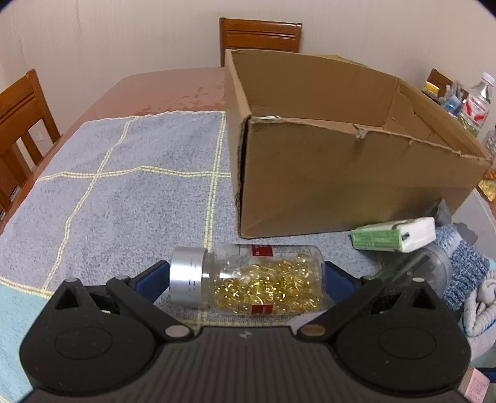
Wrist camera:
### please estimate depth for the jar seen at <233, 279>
5.0 inches

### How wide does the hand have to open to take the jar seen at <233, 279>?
1.7 inches

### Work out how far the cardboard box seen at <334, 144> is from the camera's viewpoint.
4.6 inches

